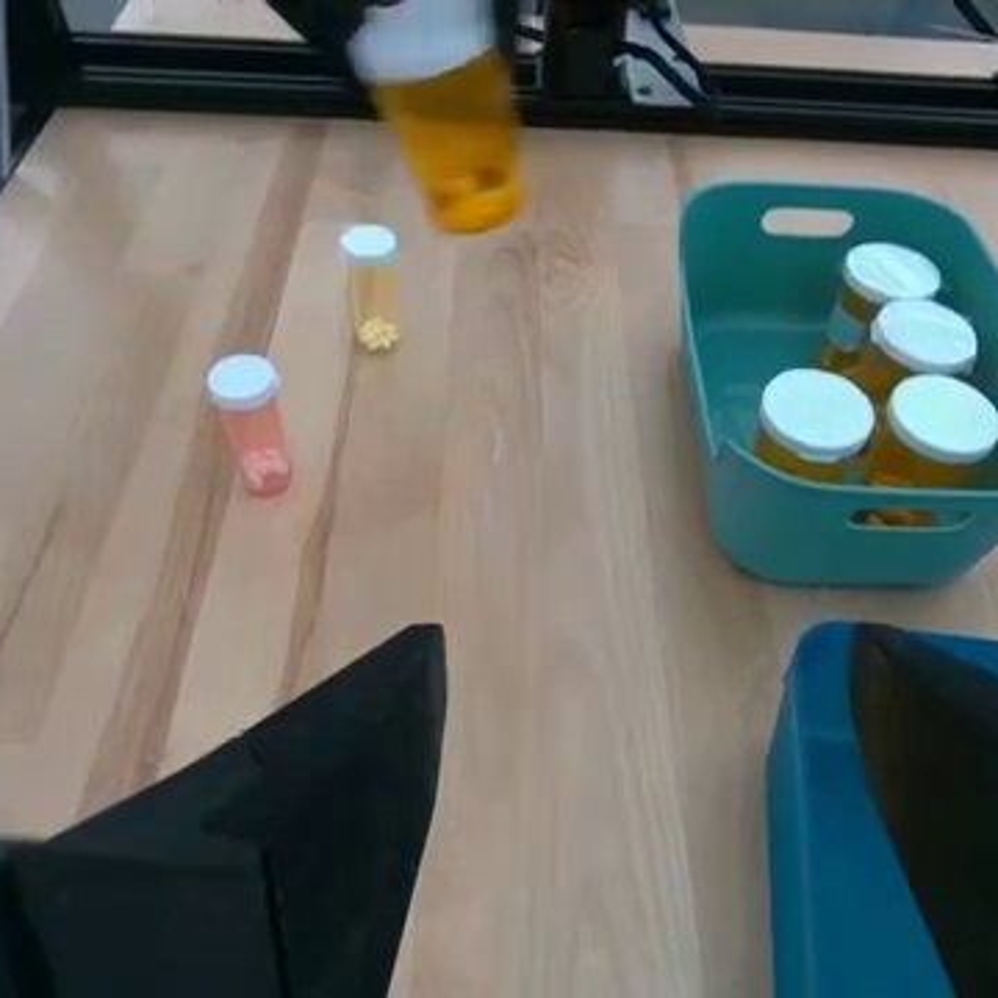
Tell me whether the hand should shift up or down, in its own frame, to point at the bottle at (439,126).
up
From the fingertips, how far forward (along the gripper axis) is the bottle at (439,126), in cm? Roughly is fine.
22 cm
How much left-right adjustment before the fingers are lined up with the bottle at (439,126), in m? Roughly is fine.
left 0.05 m
